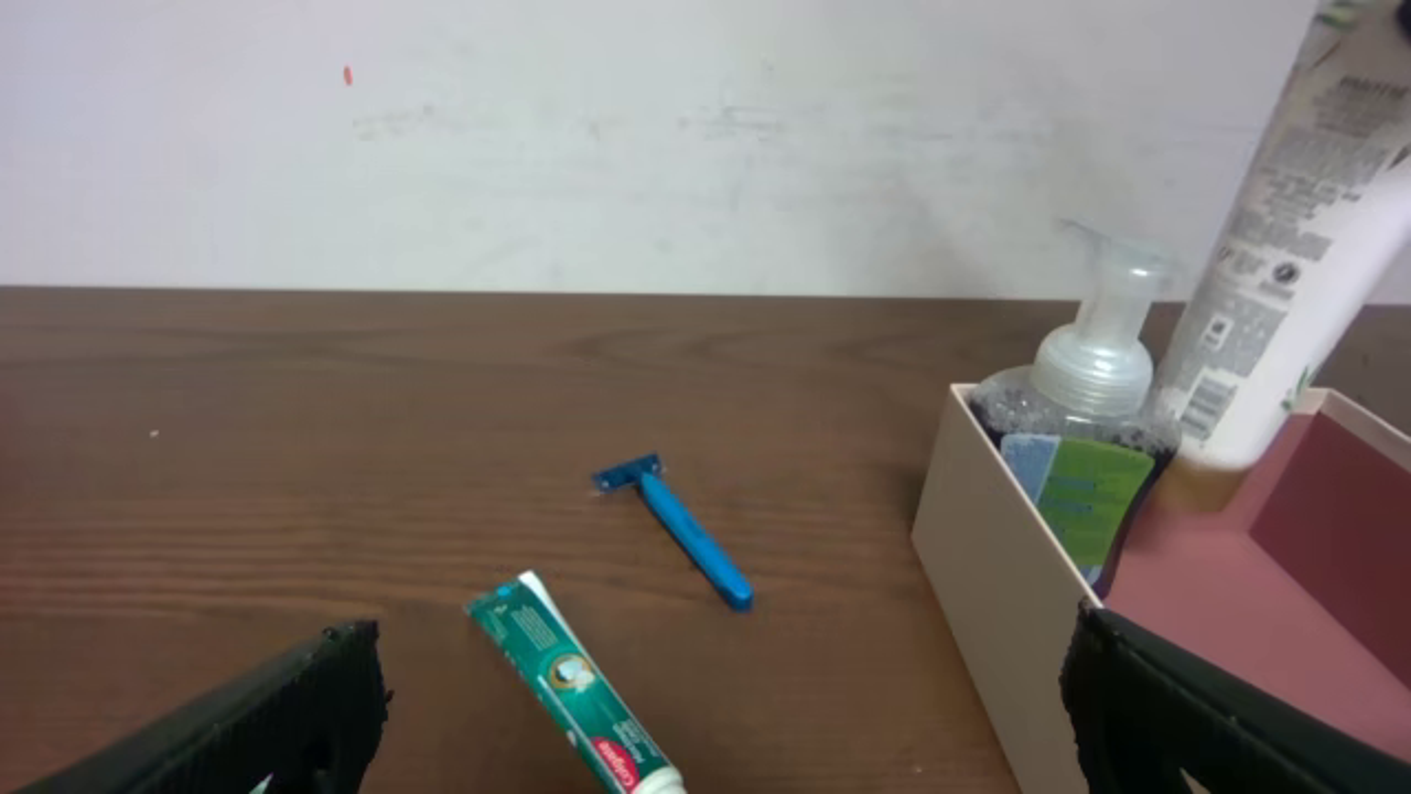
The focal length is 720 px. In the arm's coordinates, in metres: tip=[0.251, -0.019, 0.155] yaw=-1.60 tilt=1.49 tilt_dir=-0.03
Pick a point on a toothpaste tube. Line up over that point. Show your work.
Toothpaste tube: at (516, 616)
Spot straight below the gripper: below the picture
Gap right in the picture ≈ -0.067 m
Gap up in the picture ≈ 0.146 m
Picture right, in the arm's axes = (cos(yaw), sin(yaw)) = (cos(-1.60), sin(-1.60)) = (-0.029, -1.000)
Picture up, in the arm's axes = (-sin(yaw), cos(yaw)) = (1.000, -0.029)
Move = gap right × picture right + gap up × picture up = -0.067 × (-0.029, -1.000) + 0.146 × (1.000, -0.029) = (0.148, 0.063) m
Goal = tip + move = (0.251, -0.019) + (0.148, 0.063) = (0.399, 0.044) m
Distance to move = √(0.148² + 0.063²) = 0.161 m
Lined up already (within 0.02 m)? 0.161 ≥ 0.02, so no
